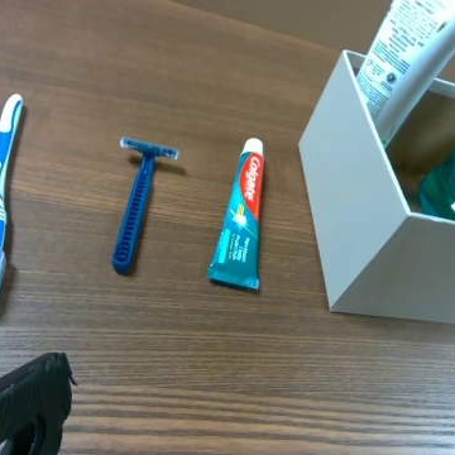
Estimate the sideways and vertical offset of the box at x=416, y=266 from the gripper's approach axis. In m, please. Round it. You'd move 0.09 m right and 0.06 m down.
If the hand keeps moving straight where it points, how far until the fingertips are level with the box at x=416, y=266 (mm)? About 143 mm.
